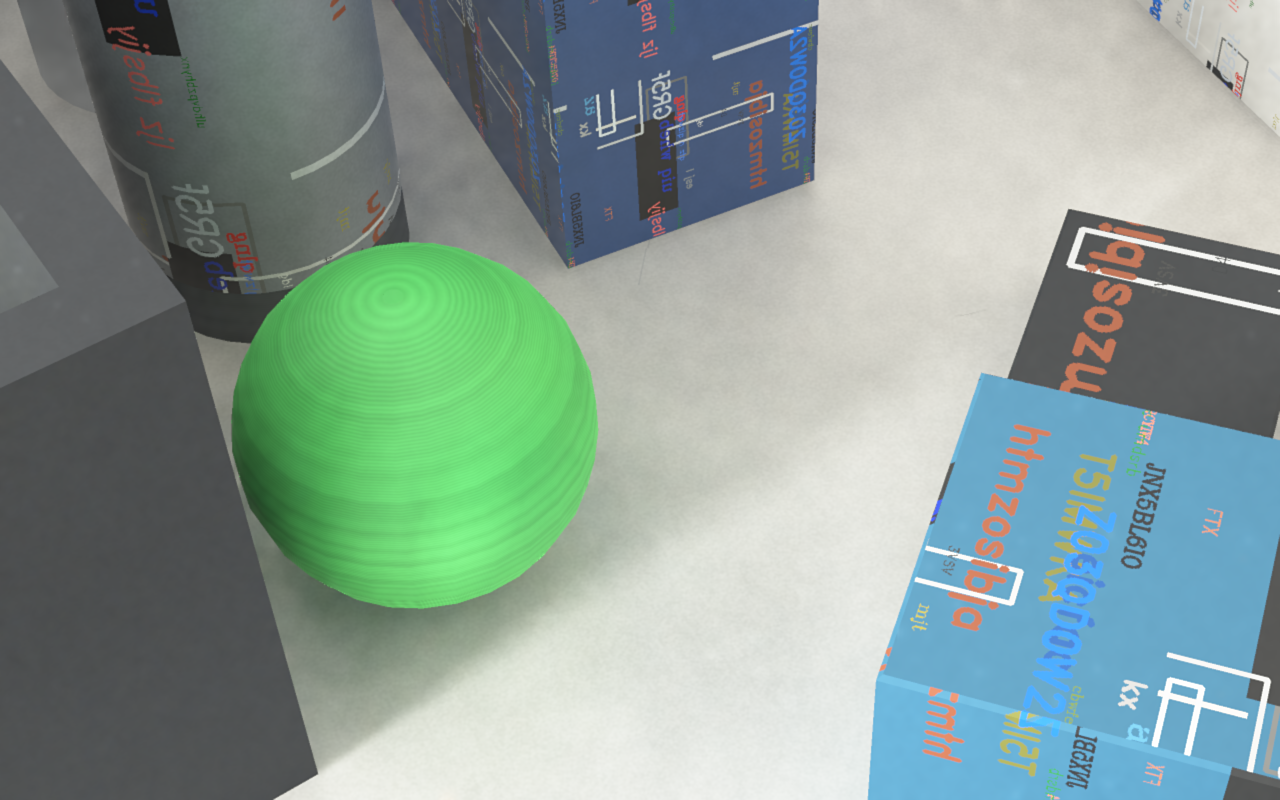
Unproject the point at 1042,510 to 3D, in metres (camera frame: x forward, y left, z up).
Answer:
(0.324, -0.061, -0.017)

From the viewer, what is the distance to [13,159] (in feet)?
1.039

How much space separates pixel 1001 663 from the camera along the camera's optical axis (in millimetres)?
306

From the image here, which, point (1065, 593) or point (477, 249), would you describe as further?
point (477, 249)

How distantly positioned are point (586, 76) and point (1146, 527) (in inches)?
6.43

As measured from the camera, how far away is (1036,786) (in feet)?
1.022

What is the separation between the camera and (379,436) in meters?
0.361

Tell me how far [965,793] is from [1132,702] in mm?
32

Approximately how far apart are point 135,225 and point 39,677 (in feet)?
0.477

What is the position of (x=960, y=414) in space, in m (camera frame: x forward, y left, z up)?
(0.435, -0.065, -0.003)

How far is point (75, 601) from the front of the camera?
32.0 centimetres

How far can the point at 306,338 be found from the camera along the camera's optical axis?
37.0cm

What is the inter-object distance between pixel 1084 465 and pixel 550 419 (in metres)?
0.094

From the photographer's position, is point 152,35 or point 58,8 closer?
point 152,35

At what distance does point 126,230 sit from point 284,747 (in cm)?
10.9

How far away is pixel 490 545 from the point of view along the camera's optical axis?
373 mm

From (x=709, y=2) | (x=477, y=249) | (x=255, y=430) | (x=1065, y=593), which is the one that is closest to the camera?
(x=1065, y=593)

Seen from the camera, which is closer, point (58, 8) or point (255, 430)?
point (255, 430)

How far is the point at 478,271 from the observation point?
380 mm

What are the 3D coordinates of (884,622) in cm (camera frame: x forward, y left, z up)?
(40.2, -4.6, -4.2)

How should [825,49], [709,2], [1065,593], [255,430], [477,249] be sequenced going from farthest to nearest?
[825,49], [477,249], [709,2], [255,430], [1065,593]

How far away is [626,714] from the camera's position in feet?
1.280

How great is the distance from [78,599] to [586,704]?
0.106 metres
